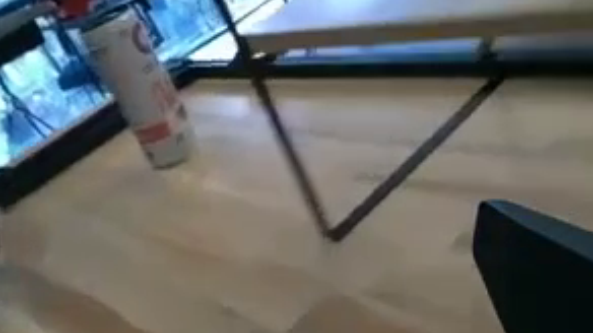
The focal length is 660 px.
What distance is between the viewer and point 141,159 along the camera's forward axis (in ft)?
2.299

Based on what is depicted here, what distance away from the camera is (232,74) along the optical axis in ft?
2.673

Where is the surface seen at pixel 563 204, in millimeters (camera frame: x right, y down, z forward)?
(143, 19, 389)

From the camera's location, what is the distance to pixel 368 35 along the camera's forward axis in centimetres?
30.5

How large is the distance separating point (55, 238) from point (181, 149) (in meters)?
0.148

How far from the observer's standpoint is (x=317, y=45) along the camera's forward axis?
33.1cm

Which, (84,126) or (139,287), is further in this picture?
(84,126)

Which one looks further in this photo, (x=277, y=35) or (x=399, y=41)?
(x=277, y=35)

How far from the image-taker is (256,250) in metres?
0.464

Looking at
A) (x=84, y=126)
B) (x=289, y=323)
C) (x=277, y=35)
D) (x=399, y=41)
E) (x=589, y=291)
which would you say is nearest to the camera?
(x=589, y=291)

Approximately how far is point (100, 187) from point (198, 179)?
0.448 feet

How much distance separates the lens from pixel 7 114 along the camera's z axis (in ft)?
10.235

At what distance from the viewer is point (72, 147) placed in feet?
2.559

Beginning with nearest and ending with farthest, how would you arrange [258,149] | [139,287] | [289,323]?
1. [289,323]
2. [139,287]
3. [258,149]

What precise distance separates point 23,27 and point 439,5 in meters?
1.022

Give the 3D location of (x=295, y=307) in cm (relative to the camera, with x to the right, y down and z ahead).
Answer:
(-0.3, 8.1, 39.6)

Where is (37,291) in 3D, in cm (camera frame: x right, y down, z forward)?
(-21.5, 10.4, 53.0)

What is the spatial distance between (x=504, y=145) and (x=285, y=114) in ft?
0.802

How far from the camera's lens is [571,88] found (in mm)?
490

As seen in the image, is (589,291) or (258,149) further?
(258,149)

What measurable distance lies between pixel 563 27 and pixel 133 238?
0.400m

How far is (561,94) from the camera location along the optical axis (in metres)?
0.488
